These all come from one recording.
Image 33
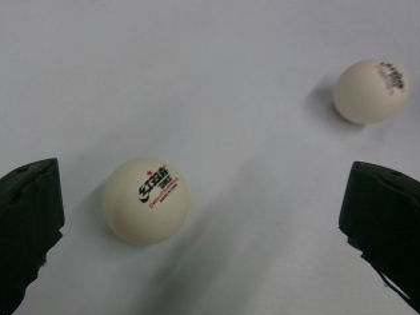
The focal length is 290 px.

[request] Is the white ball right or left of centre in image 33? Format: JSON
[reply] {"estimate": "left"}
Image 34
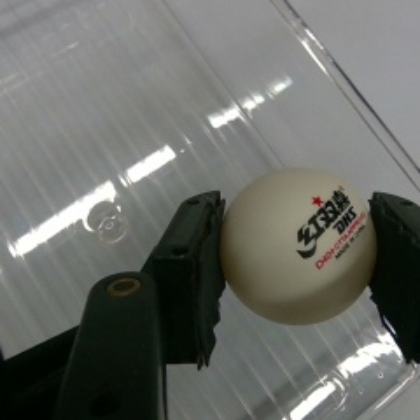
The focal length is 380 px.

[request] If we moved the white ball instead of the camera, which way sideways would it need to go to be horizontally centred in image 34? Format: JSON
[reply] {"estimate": "left"}
